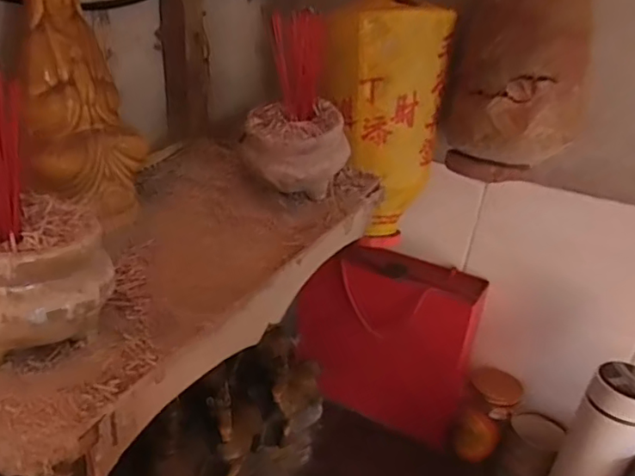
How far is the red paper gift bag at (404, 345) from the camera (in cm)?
77.9
